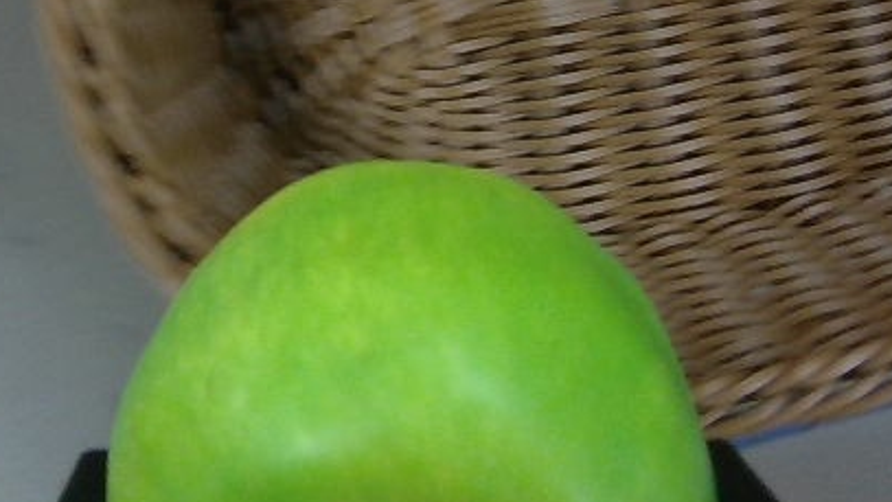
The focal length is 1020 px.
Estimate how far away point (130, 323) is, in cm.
30.0
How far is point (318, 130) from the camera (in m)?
0.292
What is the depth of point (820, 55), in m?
0.299
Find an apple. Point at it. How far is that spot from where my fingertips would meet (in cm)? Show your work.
Where the fingertips would meet: at (399, 481), depth: about 16.0 cm
Apple: at (410, 419), depth: about 10.6 cm
Ahead = object depth - fingertip depth = 10.6 - 16.0 = -5.4 cm
Right of the fingertips: about -0.3 cm
Down from the fingertips: about -2.6 cm
Total distance = sqrt(ahead^2 + right^2 + down^2) = sqrt((-5.4)^2 + (-0.3)^2 + (-2.6)^2) = 6.0 cm
